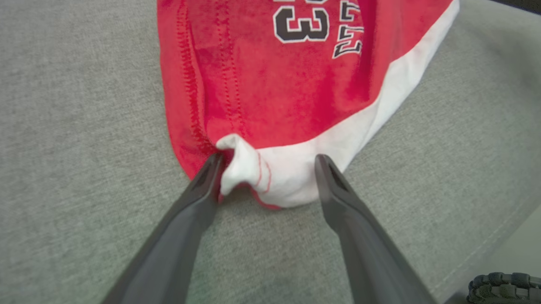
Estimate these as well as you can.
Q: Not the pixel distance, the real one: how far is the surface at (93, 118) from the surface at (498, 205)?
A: 22.8 cm.
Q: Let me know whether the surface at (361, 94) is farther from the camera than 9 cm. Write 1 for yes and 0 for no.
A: 1
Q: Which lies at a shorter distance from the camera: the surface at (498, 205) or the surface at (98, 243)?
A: The surface at (98, 243).
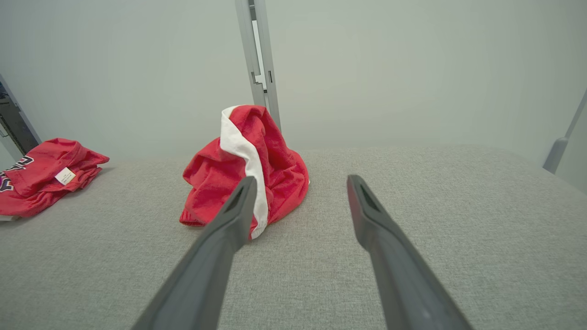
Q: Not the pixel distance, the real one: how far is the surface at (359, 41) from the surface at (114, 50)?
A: 76.3 cm.
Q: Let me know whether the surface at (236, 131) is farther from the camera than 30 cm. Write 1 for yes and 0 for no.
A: 0
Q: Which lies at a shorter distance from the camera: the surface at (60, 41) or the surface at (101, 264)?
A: The surface at (101, 264).
